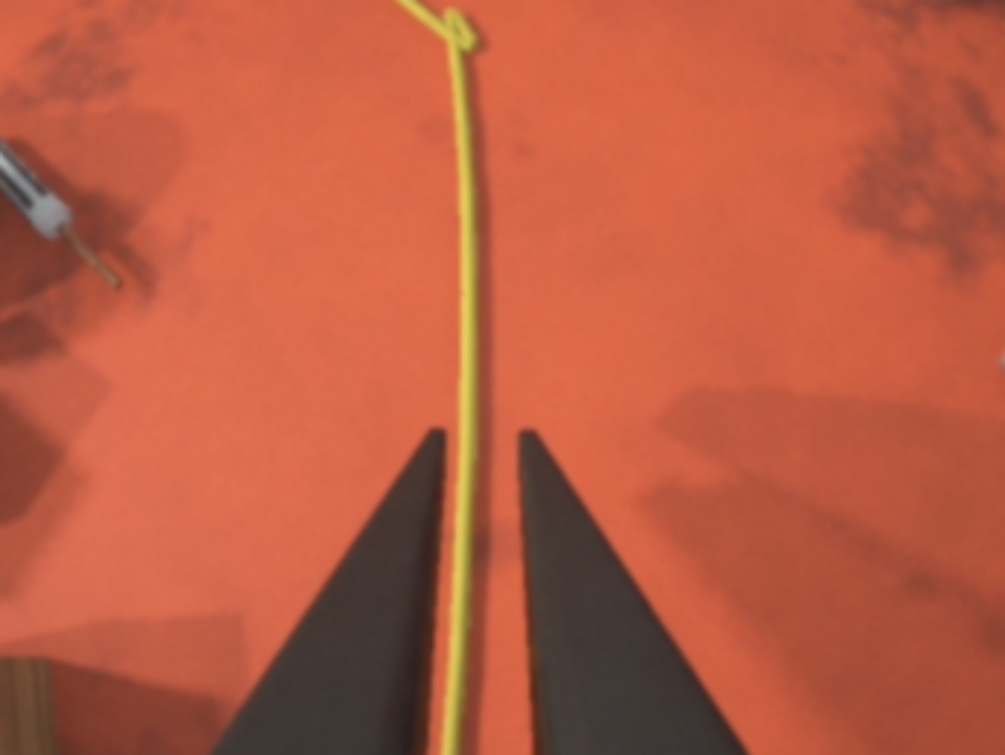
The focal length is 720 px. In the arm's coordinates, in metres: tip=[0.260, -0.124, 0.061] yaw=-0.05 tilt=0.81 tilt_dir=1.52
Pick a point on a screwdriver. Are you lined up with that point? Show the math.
Screwdriver: at (30, 196)
Spot straight below the gripper: (483, 481)
Error right in the picture ≈ -0.128 m
Error up in the picture ≈ 0.073 m
Picture right, in the arm's axes = (cos(yaw), sin(yaw)) = (cos(-0.05), sin(-0.05)) = (0.999, -0.050)
Picture up, in the arm's axes = (-sin(yaw), cos(yaw)) = (0.050, 0.999)
Move = error right × picture right + error up × picture up = -0.128 × (0.999, -0.050) + 0.073 × (0.050, 0.999) = (-0.124, 0.079) m
Target = tip + move = (0.260, -0.124) + (-0.124, 0.079) = (0.136, -0.045) m
Length of the move = √((-0.124)² + 0.079²) = 0.147 m
Lined up (within 0.02 m)? 0.147 ≥ 0.02, so no
